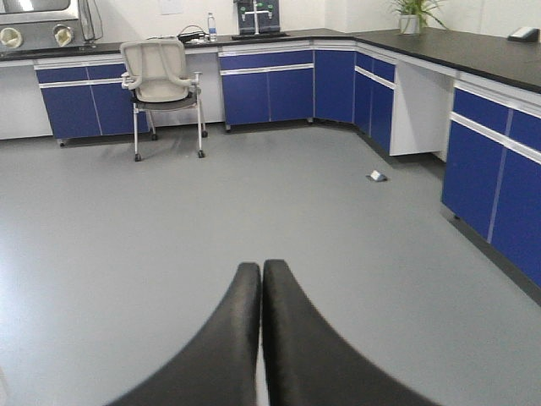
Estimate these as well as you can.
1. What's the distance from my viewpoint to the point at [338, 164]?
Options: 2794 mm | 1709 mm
2794 mm
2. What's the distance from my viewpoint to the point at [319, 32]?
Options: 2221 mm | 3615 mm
3615 mm
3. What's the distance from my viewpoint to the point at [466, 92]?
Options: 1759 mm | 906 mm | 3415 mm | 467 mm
1759 mm
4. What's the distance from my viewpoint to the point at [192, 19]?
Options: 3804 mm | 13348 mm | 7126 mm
3804 mm
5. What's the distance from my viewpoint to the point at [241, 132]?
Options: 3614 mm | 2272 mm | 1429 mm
3614 mm
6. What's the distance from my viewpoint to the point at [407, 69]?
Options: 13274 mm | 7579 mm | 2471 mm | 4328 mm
2471 mm
